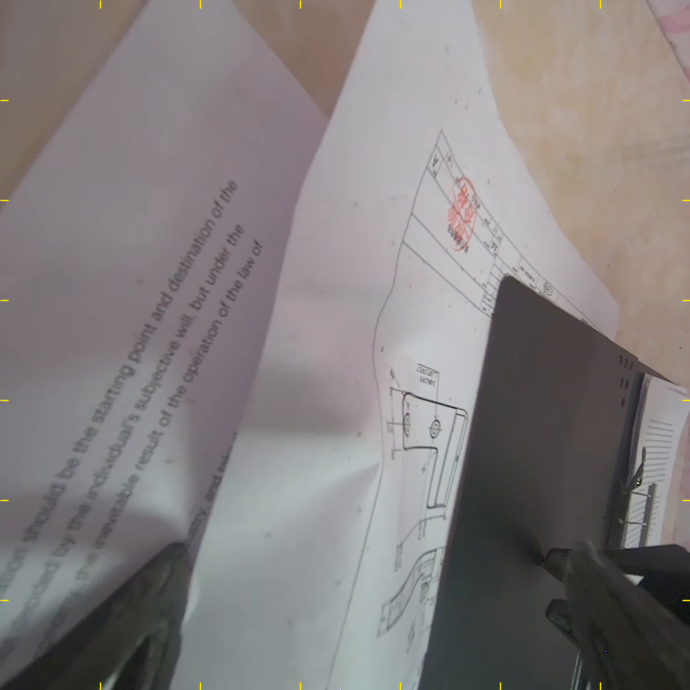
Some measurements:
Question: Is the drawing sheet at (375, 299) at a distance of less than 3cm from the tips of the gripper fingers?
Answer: no

